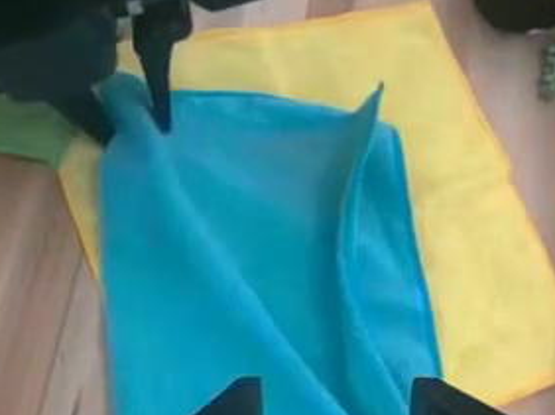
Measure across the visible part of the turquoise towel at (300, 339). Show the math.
Physical size: about 19.1 cm
Endpoints: (111, 339), (435, 339)
Size in the image = 435 - 111 = 324 px
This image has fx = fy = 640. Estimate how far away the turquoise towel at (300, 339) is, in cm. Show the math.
Depth = focal length * physical size / size in the image = 640 * 19.1 / 324 = 37.7 cm
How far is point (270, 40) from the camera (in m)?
0.428
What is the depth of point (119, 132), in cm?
36.0
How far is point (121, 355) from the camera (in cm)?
33.5
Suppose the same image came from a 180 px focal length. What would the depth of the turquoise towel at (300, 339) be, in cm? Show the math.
Depth = focal length * physical size / size in the image = 180 * 19.1 / 324 = 10.6 cm
